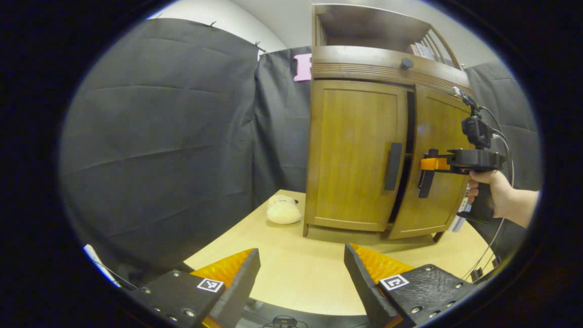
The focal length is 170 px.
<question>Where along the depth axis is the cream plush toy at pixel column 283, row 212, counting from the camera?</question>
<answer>61.9 centimeters.</answer>
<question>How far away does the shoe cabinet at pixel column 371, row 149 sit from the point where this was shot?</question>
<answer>The camera is 41.0 centimeters from the shoe cabinet at pixel column 371, row 149.</answer>
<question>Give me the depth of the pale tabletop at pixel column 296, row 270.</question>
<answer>It's about 37.4 centimeters away.</answer>
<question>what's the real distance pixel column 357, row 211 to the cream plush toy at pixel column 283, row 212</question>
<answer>Straight line: 29.0 centimeters.</answer>
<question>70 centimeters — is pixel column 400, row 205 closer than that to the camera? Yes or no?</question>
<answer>yes</answer>
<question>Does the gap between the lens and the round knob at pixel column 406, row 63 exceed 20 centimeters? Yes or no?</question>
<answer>yes</answer>
